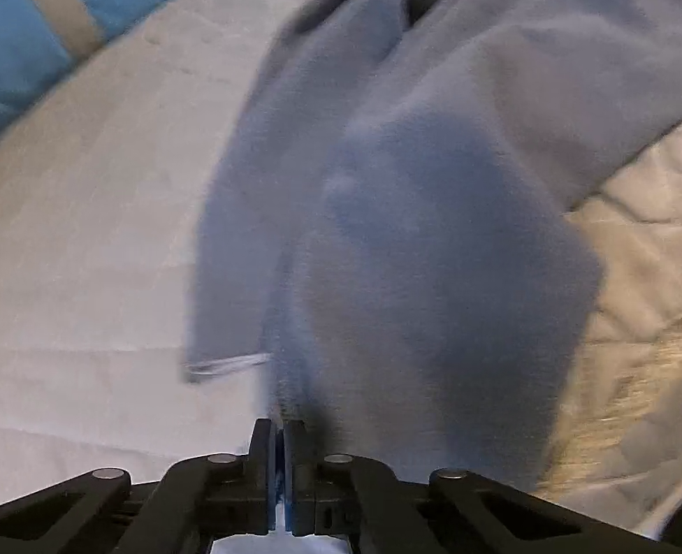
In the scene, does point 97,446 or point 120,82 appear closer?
point 97,446

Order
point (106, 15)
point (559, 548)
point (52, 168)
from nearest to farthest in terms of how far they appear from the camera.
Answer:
point (559, 548) < point (52, 168) < point (106, 15)

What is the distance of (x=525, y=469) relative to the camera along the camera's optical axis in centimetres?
13.8

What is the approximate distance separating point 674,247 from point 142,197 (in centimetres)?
27.6

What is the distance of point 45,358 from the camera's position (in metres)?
0.242

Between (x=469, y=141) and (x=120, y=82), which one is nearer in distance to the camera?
(x=469, y=141)

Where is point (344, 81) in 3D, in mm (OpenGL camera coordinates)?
(3, 93, -234)

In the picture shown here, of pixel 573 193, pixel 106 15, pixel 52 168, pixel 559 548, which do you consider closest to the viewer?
pixel 559 548

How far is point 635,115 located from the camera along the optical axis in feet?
0.629

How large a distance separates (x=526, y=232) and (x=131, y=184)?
249mm

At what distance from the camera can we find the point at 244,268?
20.9 cm

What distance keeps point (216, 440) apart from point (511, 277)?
11.9 centimetres

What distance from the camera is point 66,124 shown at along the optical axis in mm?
411

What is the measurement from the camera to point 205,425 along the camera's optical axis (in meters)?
0.186

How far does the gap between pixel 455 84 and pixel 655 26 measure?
0.143 metres

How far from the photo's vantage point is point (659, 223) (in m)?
0.174

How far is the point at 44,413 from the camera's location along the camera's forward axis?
21.9 cm

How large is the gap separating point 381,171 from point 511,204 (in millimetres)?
46

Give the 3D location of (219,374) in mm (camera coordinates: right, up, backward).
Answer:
(-47, -38, -196)

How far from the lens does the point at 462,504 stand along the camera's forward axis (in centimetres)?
7.9

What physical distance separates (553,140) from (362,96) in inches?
3.50

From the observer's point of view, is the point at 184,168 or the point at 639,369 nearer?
the point at 639,369

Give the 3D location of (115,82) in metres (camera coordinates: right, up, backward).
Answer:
(-0.201, 0.183, -0.420)
